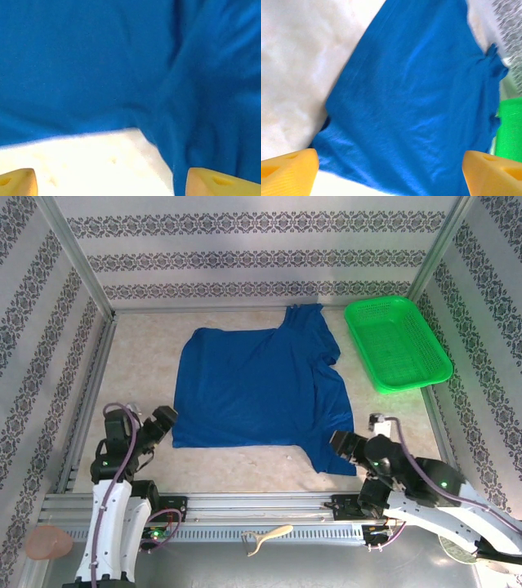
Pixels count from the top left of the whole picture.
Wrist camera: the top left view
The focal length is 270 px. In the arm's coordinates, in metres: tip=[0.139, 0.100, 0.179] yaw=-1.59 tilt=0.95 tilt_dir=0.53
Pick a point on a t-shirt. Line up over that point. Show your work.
T-shirt: at (130, 31)
Where the gripper would land: (228, 173)
Error right in the picture ≈ -0.090 m
Error up in the picture ≈ 0.162 m
Picture right, in the arm's axes = (cos(yaw), sin(yaw)) = (cos(-1.59), sin(-1.59)) = (-0.019, -1.000)
Picture up, in the arm's axes = (-sin(yaw), cos(yaw)) = (1.000, -0.019)
Move = error right × picture right + error up × picture up = -0.090 × (-0.019, -1.000) + 0.162 × (1.000, -0.019) = (0.164, 0.087) m
Goal = tip + move = (0.139, 0.100) + (0.164, 0.087) = (0.303, 0.187) m
Distance to move = √(0.164² + 0.087²) = 0.186 m
Lined up already (within 0.02 m)? 0.186 ≥ 0.02, so no
